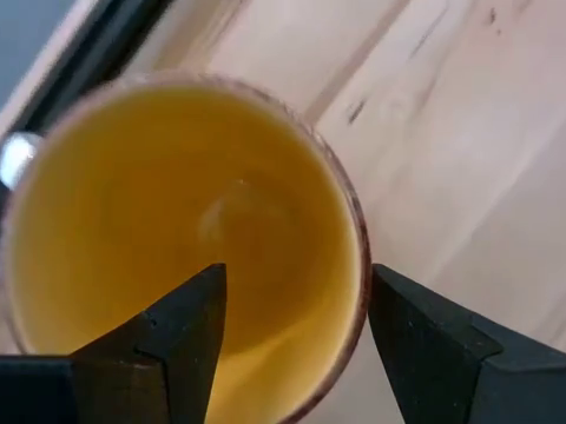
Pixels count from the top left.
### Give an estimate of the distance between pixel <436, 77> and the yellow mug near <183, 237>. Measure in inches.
5.3 inches

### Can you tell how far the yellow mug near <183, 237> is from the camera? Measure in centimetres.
15.6 centimetres

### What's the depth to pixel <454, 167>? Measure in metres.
0.177 metres

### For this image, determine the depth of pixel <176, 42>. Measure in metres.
0.188 metres

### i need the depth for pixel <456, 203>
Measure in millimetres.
177 millimetres

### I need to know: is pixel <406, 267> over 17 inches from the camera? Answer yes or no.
no

